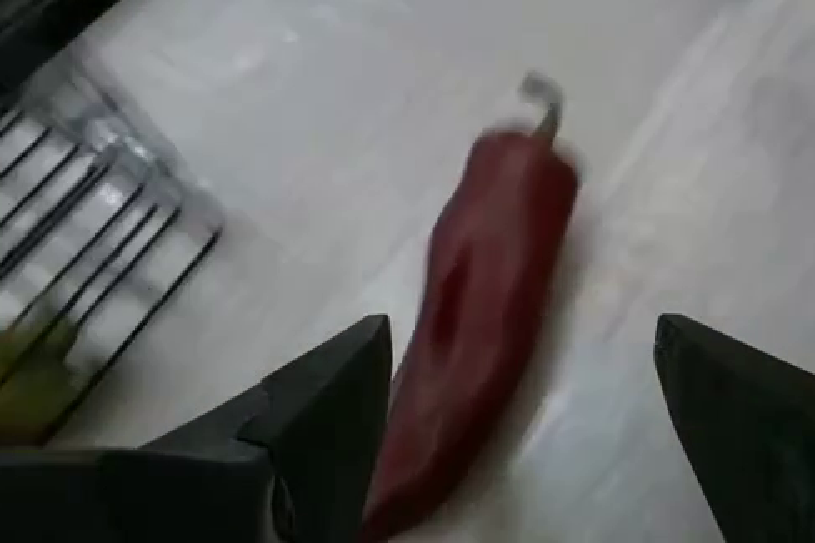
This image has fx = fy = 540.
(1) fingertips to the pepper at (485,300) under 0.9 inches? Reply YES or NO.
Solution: NO
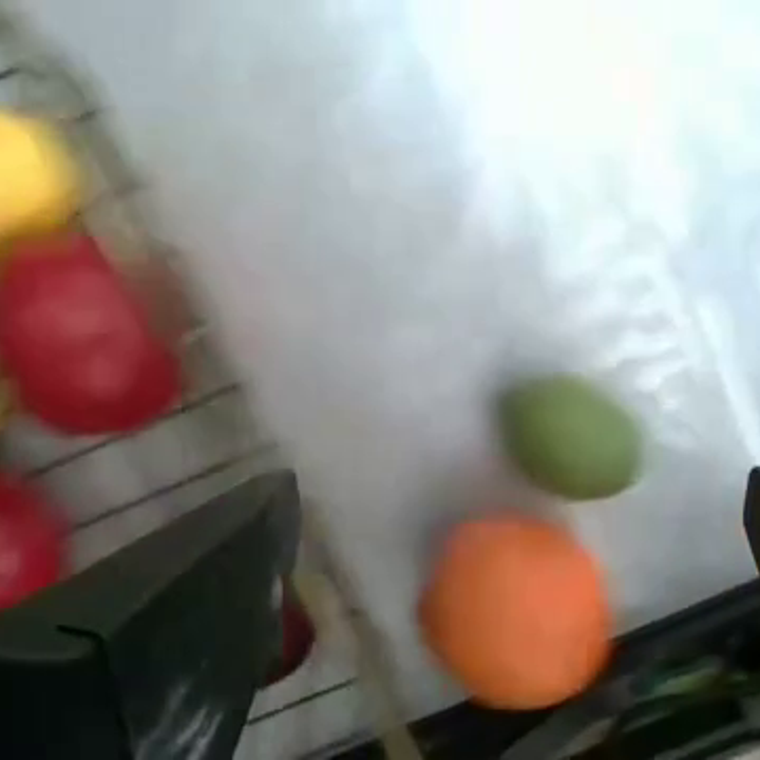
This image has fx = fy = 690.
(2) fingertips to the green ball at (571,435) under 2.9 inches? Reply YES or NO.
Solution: NO
